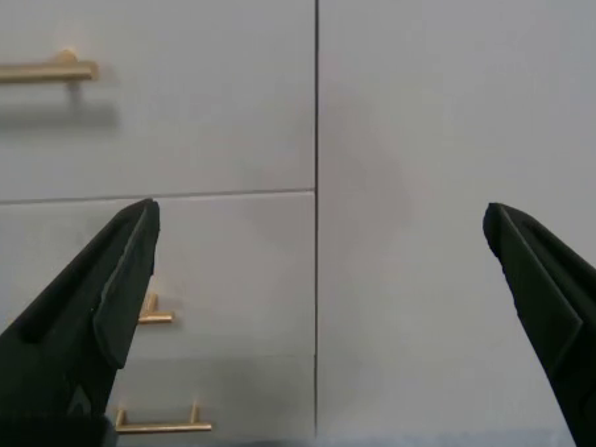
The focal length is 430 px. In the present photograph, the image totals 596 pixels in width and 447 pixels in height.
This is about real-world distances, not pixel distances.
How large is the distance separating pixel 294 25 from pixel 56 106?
0.169 m

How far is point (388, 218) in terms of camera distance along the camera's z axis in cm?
39.5

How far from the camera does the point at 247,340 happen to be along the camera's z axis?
1.650ft

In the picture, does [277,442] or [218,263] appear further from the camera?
[277,442]

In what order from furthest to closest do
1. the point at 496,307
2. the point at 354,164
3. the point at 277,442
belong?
the point at 277,442 → the point at 496,307 → the point at 354,164

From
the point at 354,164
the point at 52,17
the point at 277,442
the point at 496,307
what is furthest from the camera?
the point at 277,442

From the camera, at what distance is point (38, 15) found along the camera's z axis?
250 millimetres

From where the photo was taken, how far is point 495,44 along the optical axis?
0.290m

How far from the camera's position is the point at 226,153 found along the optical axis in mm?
329

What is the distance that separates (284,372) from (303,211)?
27.6 centimetres

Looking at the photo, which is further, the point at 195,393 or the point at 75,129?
the point at 195,393

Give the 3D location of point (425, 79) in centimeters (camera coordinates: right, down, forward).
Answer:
(8.9, -10.1, 30.4)

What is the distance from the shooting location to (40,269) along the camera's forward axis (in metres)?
0.392

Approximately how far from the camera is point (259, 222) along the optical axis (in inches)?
14.93

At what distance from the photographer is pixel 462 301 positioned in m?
0.499

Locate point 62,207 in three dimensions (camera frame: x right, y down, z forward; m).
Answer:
(-0.192, -0.013, 0.347)

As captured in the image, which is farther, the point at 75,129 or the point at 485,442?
the point at 485,442

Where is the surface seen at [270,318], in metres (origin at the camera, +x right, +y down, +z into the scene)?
(-0.031, 0.106, 0.479)

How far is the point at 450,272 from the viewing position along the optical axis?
458 mm

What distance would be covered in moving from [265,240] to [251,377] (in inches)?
9.75

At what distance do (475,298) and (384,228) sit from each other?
0.577 ft

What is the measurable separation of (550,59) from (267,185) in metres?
0.225

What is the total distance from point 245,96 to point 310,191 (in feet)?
0.329
